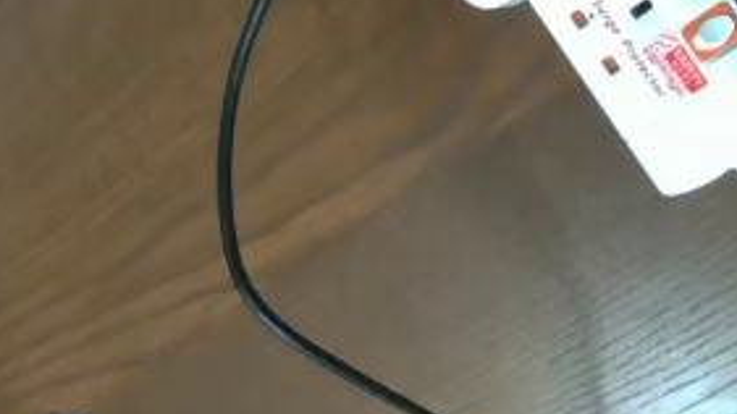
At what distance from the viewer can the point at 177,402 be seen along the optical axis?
0.49 metres

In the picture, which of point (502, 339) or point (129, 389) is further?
point (129, 389)

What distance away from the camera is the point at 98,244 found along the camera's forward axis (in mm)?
494

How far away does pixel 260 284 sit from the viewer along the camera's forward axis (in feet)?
1.49

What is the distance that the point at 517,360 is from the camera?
0.40 meters

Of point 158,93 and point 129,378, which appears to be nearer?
point 158,93

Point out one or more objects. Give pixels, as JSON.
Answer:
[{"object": "cable", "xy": [242, 279]}]

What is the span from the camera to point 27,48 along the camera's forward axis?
485mm

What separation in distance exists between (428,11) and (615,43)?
93 millimetres

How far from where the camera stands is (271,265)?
1.472ft

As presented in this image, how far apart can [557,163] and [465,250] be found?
62 mm

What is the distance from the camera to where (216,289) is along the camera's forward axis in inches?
18.35

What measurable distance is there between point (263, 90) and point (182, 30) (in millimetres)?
54

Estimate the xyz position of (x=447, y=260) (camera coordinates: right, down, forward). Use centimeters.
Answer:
(3.8, 2.5, 40.5)

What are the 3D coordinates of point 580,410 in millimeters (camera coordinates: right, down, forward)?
(100, 95, 393)

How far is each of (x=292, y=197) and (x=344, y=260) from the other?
41mm

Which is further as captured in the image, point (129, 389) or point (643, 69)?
point (129, 389)

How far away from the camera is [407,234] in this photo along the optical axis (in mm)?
411
